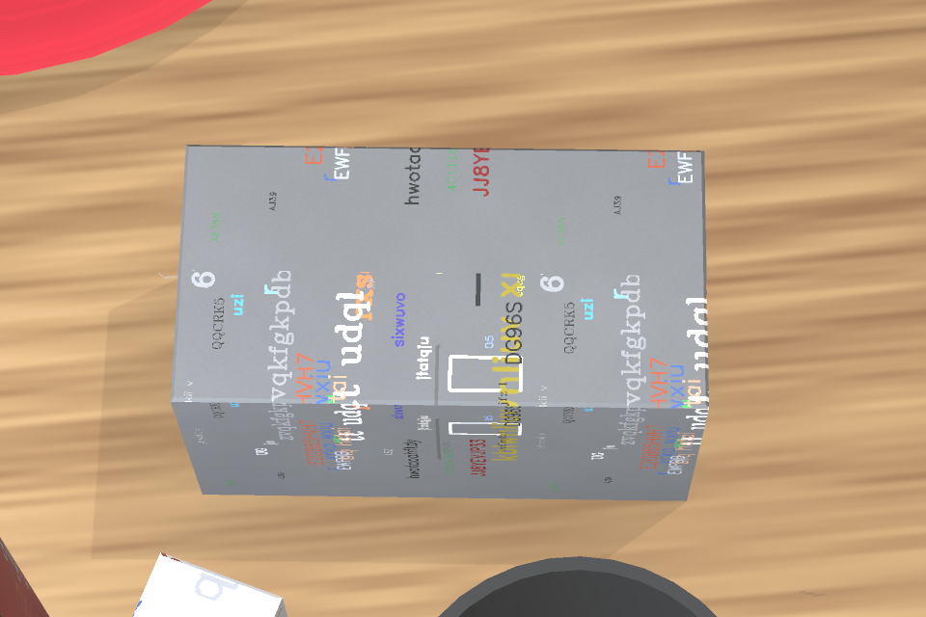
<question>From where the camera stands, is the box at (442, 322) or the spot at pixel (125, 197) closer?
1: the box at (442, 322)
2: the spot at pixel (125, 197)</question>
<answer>1</answer>
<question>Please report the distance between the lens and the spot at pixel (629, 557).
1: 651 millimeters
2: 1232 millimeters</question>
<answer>1</answer>
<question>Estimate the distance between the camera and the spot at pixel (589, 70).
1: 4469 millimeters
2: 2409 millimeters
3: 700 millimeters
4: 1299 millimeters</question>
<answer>3</answer>
